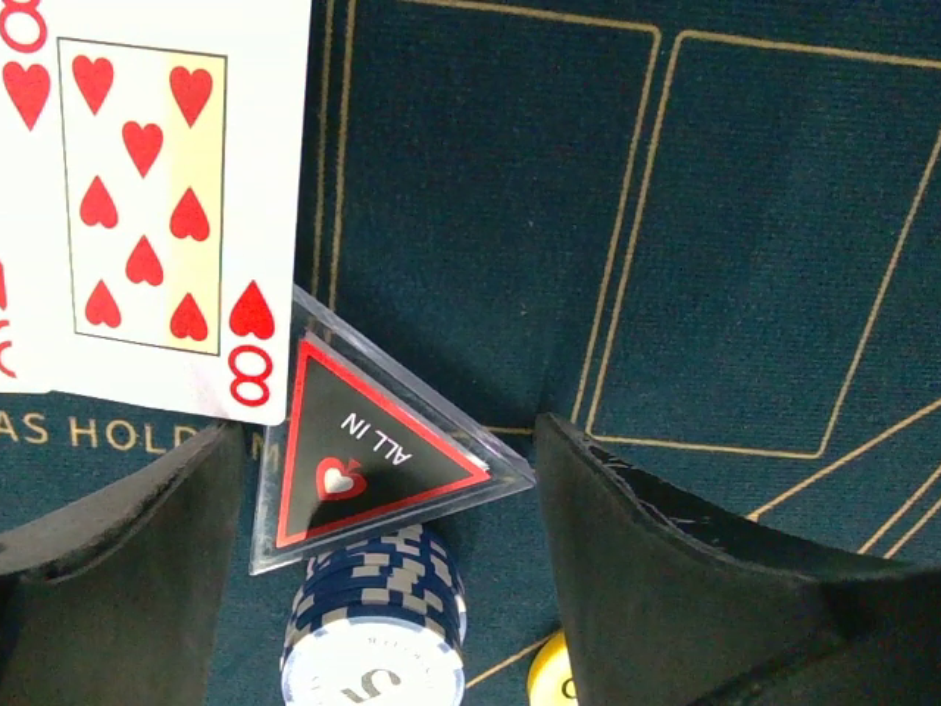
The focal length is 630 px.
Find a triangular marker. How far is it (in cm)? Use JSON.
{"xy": [368, 469], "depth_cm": 14.3}
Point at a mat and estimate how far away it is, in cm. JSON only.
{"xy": [728, 221], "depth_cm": 13.4}
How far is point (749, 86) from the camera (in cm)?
12.5
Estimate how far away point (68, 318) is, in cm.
13.7
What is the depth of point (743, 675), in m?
0.059
